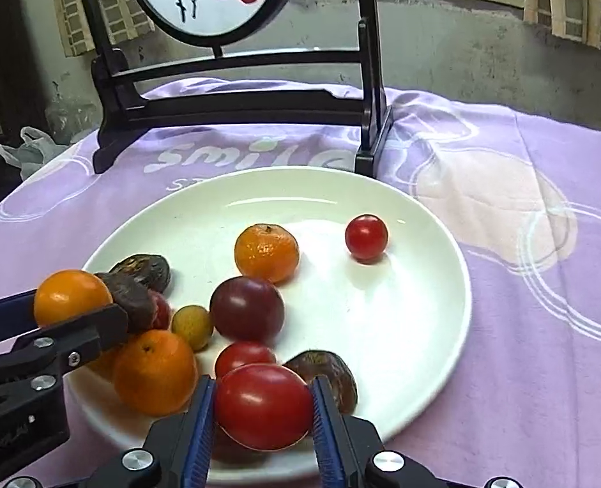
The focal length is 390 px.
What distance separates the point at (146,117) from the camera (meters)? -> approx. 0.49 meters
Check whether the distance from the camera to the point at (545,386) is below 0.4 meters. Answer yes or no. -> yes
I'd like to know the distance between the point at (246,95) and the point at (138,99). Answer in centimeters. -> approx. 19 centimeters
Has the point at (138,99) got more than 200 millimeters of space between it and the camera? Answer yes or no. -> yes
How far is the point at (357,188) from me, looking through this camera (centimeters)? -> approx. 30 centimeters
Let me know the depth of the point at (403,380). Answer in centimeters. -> approx. 19 centimeters
